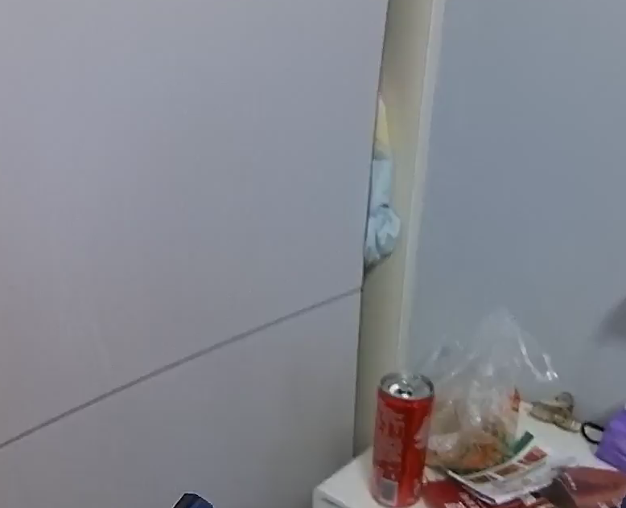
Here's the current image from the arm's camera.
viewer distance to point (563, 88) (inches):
23.4
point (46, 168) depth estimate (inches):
13.7
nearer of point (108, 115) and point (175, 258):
point (108, 115)
